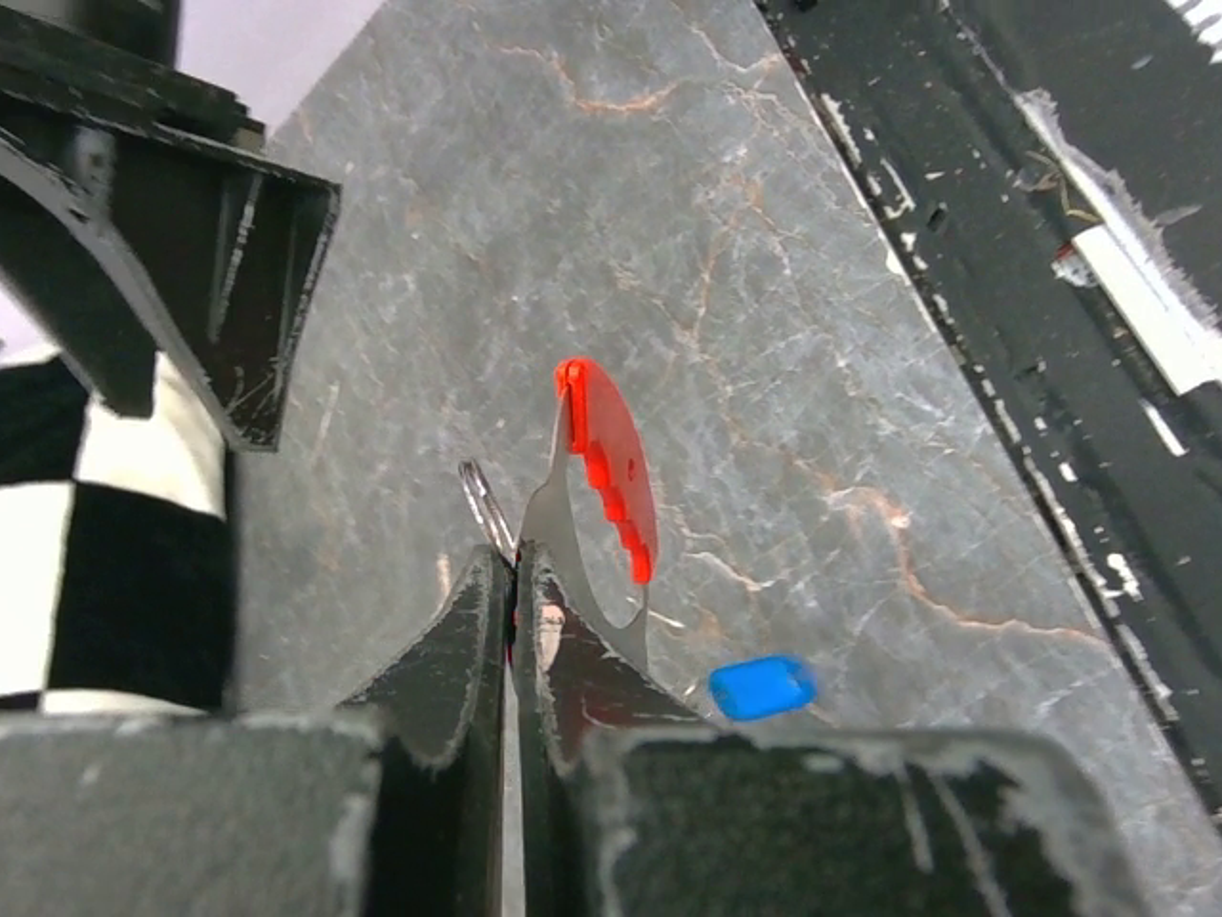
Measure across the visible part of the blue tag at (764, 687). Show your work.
True span ≈ 4.0 cm
Opposite edges: (715, 698), (812, 677)
Apparent span = √((812 - 715)² + (698 - 677)²) = 99 px
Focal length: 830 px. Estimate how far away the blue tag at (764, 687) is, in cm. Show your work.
Distance from the camera = focal length × true span / apparent span = 830 × 4.0 / 99 = 33.5 cm
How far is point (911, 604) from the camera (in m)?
0.305
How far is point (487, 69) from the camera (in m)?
0.584
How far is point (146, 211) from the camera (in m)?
0.203
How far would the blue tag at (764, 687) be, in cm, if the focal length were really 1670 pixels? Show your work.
Distance from the camera = focal length × true span / apparent span = 1670 × 4.0 / 99 = 67.5 cm
